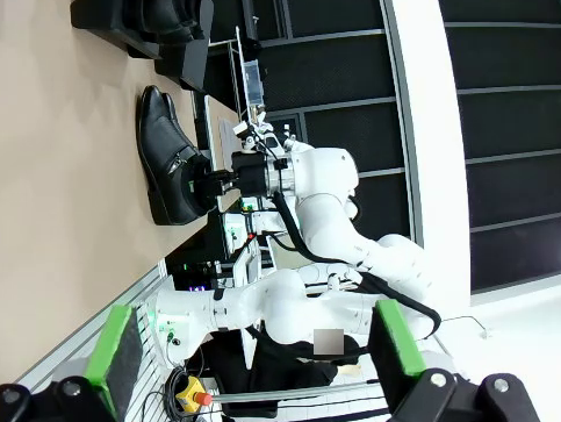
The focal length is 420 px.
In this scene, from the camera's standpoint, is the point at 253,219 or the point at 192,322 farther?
the point at 253,219

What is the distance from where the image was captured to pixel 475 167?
4.436 m

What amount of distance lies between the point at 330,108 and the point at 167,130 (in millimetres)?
4294

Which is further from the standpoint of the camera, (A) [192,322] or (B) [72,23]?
(A) [192,322]

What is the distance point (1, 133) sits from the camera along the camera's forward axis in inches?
13.44

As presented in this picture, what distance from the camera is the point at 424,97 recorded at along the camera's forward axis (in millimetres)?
4357

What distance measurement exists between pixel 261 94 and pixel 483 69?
2653mm

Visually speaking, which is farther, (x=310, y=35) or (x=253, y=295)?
(x=310, y=35)

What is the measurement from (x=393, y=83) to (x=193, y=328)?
435.7 centimetres

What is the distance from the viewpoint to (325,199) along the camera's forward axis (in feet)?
2.579

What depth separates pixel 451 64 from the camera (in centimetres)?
427.9

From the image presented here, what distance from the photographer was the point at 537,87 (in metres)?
4.208

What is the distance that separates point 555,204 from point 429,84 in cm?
217.4

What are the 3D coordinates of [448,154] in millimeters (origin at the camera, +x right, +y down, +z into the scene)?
(1886, -620, 4424)

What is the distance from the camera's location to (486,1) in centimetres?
412.2

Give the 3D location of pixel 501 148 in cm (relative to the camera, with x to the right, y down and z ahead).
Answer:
(255.1, -69.7, 436.6)

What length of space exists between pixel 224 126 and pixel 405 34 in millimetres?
2889

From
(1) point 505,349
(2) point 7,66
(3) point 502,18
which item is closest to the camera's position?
(2) point 7,66

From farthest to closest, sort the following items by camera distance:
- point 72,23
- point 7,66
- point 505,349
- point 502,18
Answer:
point 502,18
point 505,349
point 72,23
point 7,66

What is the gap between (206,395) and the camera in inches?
42.72

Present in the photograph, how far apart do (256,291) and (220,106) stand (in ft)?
5.235

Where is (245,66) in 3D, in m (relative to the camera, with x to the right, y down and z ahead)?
(-0.415, -1.752, 4.911)

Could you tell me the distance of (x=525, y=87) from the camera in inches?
166.20
